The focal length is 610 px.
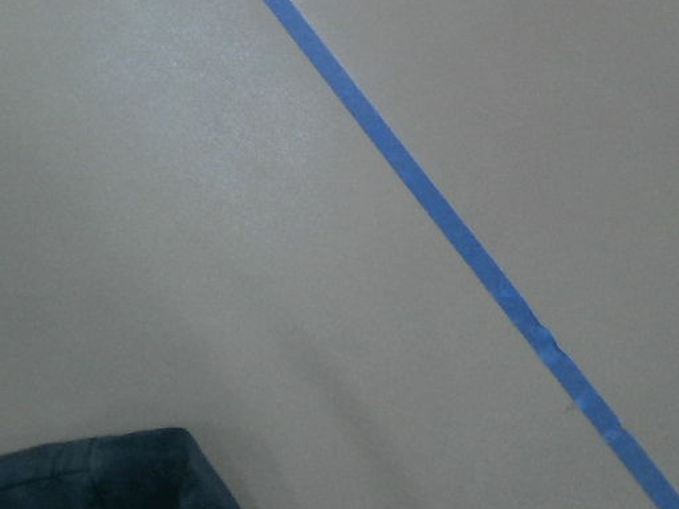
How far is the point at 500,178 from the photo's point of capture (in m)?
0.269

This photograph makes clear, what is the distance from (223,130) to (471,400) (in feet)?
0.503

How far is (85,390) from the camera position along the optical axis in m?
0.237

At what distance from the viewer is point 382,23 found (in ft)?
0.926

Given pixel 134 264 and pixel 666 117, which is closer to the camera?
pixel 134 264

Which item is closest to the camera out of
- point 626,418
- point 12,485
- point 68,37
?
point 12,485

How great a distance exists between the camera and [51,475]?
0.220 meters

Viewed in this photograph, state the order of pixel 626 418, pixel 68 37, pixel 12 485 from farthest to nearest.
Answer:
pixel 68 37
pixel 626 418
pixel 12 485

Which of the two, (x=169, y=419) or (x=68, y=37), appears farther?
(x=68, y=37)

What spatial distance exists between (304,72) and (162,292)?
0.378 feet

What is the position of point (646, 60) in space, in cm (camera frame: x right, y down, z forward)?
(13.9, -8.8, 28.7)

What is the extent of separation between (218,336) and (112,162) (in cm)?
8.8

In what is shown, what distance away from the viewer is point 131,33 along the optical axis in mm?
273

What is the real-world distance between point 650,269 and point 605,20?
4.64 inches

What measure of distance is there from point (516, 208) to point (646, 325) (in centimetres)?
7.1

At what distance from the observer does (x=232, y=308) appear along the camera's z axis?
0.248 metres

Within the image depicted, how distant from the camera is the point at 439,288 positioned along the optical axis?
0.839ft

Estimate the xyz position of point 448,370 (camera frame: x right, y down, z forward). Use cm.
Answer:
(4.4, 4.7, 24.8)

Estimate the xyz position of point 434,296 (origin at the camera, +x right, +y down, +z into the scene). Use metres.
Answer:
(0.039, 0.017, 0.255)

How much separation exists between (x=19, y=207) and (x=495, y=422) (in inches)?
8.42

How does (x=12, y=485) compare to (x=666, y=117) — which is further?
(x=666, y=117)

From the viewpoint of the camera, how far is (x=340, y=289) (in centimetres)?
25.3

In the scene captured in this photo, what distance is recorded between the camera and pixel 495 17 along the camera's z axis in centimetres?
28.7
